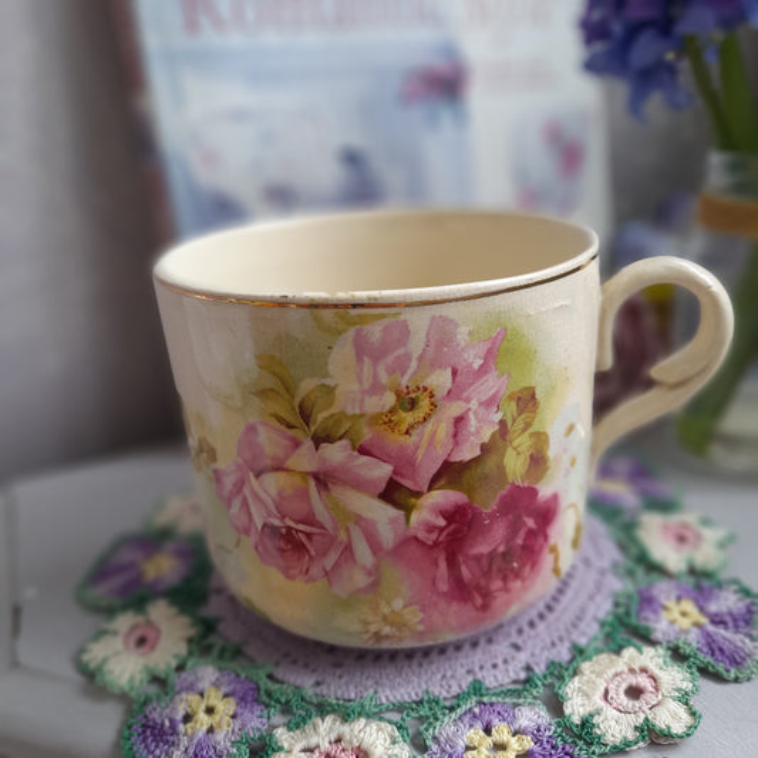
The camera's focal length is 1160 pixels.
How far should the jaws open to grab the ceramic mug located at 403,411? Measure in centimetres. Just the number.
11.8

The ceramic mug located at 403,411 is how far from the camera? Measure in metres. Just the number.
0.234

